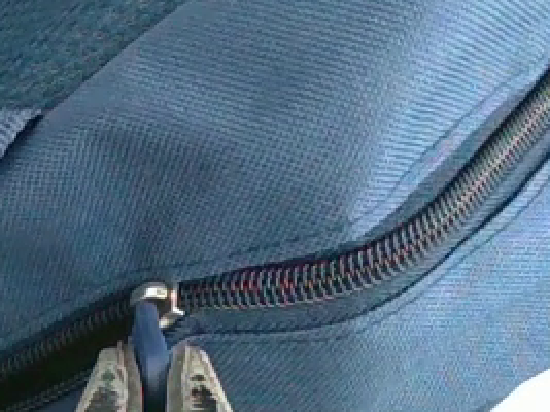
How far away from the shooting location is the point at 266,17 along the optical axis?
170 millimetres

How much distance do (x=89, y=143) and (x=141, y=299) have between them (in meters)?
0.031

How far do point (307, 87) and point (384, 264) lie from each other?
3.9 centimetres

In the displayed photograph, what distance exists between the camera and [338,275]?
0.577 ft

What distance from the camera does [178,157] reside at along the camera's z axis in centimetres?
16.8

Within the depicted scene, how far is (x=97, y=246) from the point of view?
17.1cm

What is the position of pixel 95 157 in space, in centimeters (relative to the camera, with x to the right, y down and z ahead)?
(-3.5, -0.9, 16.8)

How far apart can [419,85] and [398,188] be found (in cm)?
2.0

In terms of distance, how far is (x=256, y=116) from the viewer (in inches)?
6.60

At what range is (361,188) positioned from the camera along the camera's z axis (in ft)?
0.562

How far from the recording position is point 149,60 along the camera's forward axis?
6.66 inches

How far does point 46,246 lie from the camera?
17.1 cm

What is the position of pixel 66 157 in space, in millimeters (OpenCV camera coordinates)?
(-40, -9, 168)

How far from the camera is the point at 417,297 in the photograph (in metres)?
0.187

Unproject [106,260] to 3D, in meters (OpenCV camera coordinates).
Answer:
(-0.033, 0.011, 0.172)
